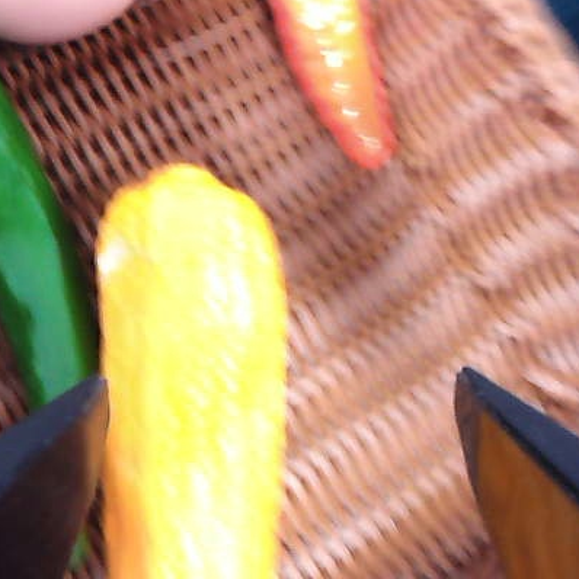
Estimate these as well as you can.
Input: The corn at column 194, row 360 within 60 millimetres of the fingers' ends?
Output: Yes.
